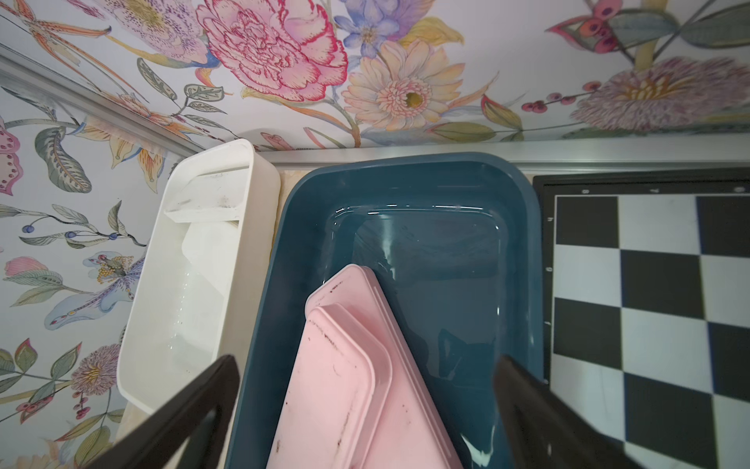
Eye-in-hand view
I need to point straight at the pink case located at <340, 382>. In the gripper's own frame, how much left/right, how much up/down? The in-plane displacement from the gripper axis to the pink case located at <340, 382> amounts to 2.2 centimeters to the left and 10.4 centimeters down.
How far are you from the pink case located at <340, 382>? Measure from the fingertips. The fingertips are 12.6 centimeters from the pink case located at <340, 382>.
